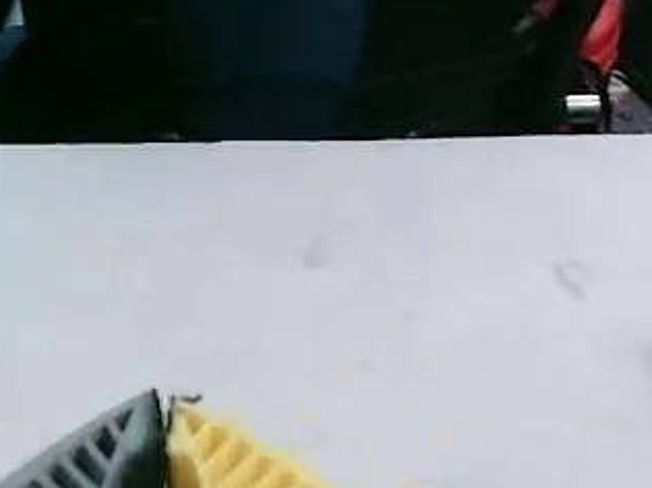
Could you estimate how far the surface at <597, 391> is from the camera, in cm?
36.8 centimeters
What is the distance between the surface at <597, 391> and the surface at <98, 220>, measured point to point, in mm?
228 millimeters
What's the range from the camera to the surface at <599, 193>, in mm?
484 millimeters
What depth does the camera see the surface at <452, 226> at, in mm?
450 millimeters
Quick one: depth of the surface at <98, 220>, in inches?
16.9 inches
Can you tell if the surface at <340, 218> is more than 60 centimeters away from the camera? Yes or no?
no
